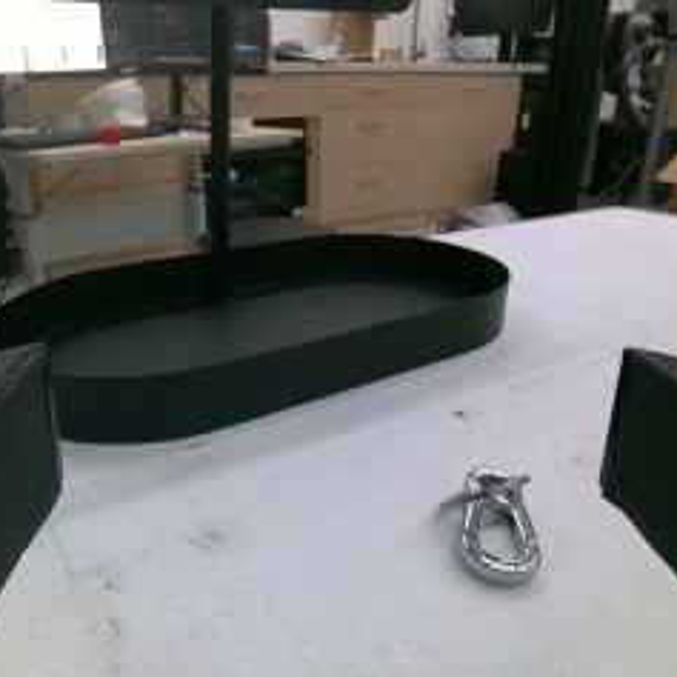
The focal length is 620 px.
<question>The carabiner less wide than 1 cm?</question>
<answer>No.</answer>
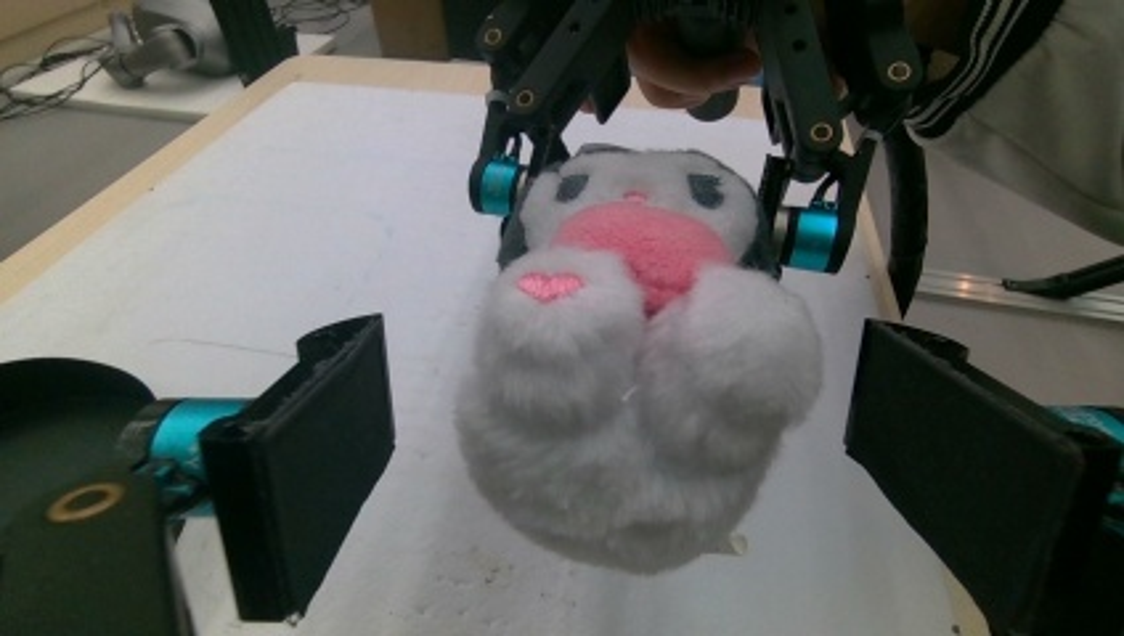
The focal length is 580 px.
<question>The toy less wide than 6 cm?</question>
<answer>Yes.</answer>
